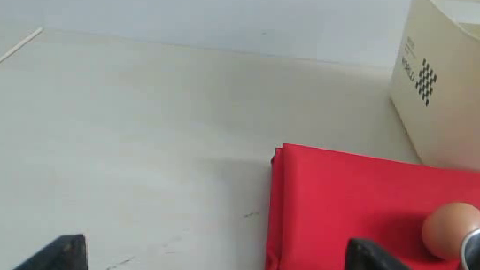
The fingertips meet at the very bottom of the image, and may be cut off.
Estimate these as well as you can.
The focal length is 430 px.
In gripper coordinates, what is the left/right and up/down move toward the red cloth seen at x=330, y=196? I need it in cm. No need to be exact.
right 9 cm, down 9 cm

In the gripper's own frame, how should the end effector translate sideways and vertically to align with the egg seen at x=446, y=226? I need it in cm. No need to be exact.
right 17 cm, down 9 cm

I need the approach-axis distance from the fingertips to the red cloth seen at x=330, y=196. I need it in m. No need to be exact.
0.23 m

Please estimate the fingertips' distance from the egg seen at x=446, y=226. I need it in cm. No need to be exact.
26 cm

